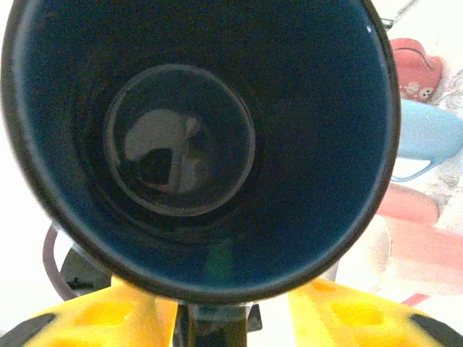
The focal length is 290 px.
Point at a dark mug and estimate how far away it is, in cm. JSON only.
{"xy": [207, 142], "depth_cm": 12.7}
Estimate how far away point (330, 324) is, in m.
0.060
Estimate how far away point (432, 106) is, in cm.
37.4
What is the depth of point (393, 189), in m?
0.392
